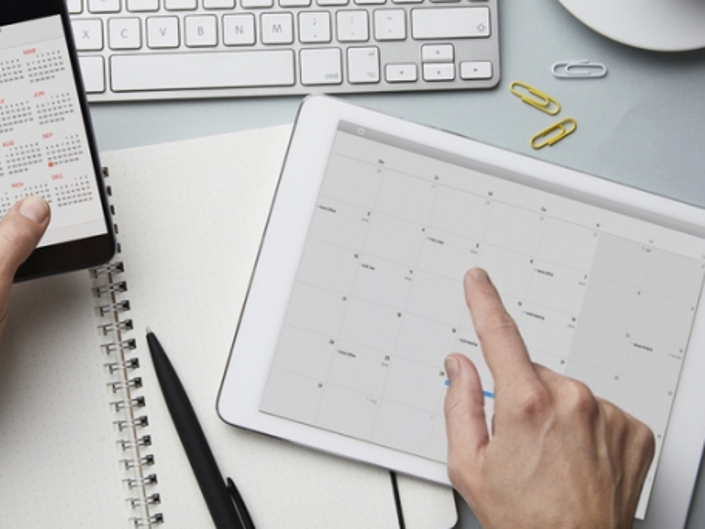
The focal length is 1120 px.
From the viewpoint of this photo, the phone screen seen at (17,126) is 0.522 metres away.
From the viewpoint of this photo, the tablet screen seen at (421,314) is 0.549 metres away.
From the viewpoint of this photo, the surface at (588,225) is 0.557 metres away.
From the viewpoint of this photo, the keyboard key seen at (201,70) is 0.557 metres away.
From the viewpoint of this photo, the surface at (543,293) is 0.553 metres away.
From the viewpoint of this photo, the surface at (306,421) is 0.542 metres away.
